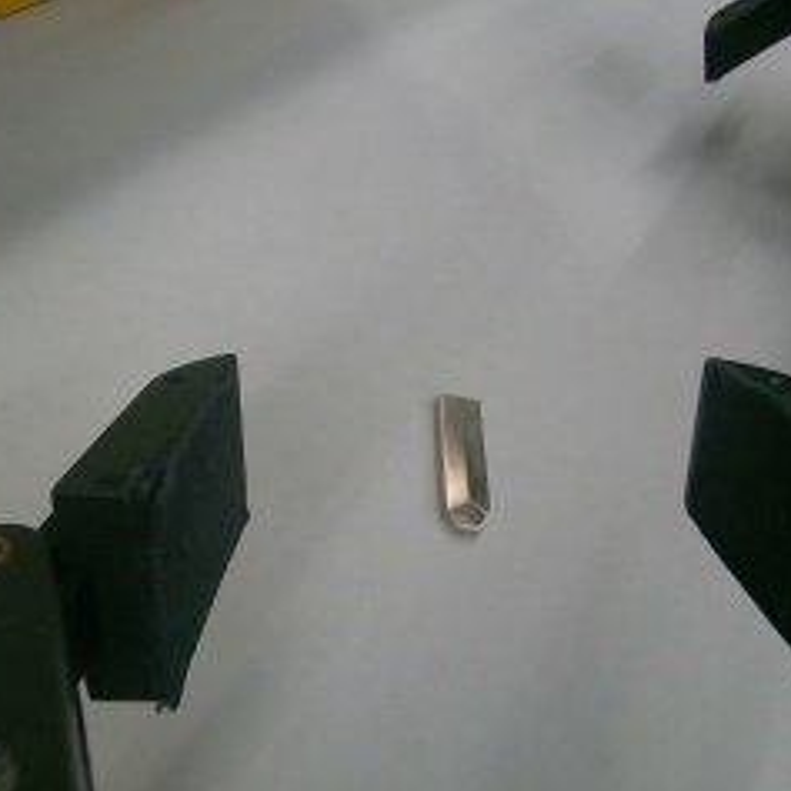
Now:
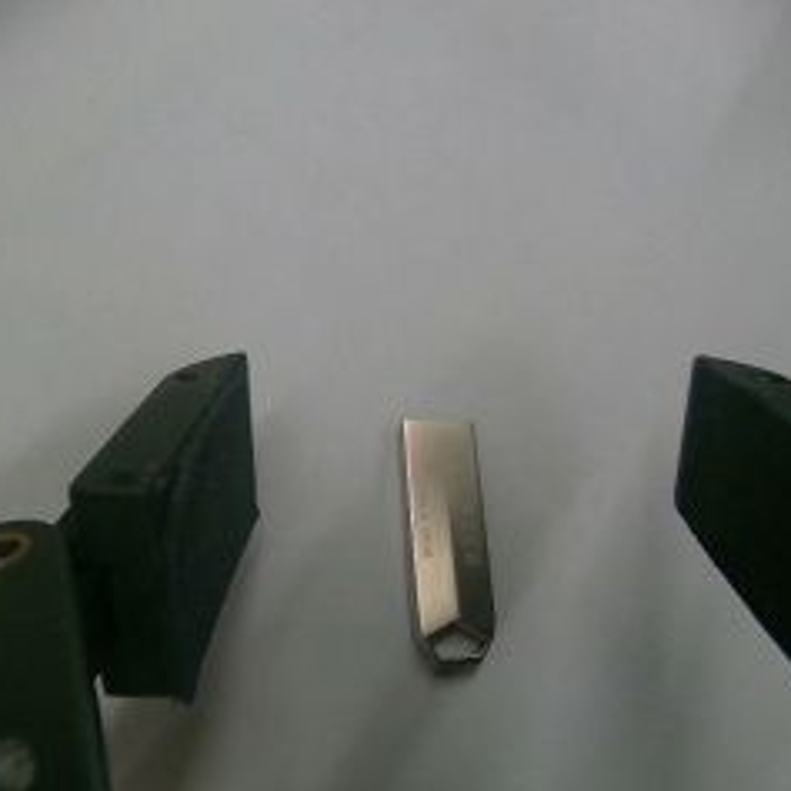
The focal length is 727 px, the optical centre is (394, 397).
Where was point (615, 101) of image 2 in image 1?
[570, 233]
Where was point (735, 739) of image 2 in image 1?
[626, 601]
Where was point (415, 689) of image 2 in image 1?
[437, 547]
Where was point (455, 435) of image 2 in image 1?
[468, 404]
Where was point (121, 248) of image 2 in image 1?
[273, 268]
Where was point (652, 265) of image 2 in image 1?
[588, 331]
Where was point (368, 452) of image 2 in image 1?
[416, 406]
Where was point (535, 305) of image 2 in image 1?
[517, 341]
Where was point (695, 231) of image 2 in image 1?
[615, 316]
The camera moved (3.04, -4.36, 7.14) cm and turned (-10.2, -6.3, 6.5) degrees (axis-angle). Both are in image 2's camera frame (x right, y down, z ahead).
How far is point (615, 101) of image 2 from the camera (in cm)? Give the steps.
In image 1: (570, 233)
Lens distortion: small
Corrected for the turn = (570, 233) rotated by (10.2, 6.3, -6.5) degrees = (642, 55)
Shift in y = 55 - 101 = -46 px
Pixels from centre = 55 - 397 = -342 px
Depth = (focal length * move down - pixels from centre * move ahead) / shift = (727 * (-4.36) - (-342) * 7.14) / (-46) = (-3169.72 - (-2441.88)) / (-46) = -727.84 / (-46) = 15.8 cm
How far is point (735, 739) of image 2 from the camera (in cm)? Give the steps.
In image 1: (626, 601)
Lens distortion: small
Corrected for the turn = (626, 601) rotated by (10.2, 6.3, -6.5) degrees = (724, 440)
Shift in y = 440 - 739 = -299 px
Pixels from centre = 440 - 397 = 43 px
Depth = (focal length * move down - pixels from centre * move ahead) / shift = (727 * (-4.36) - 43 * 7.14) / (-299) = (-3169.72 - 307.02) / (-299) = -3476.74 / (-299) = 11.6 cm
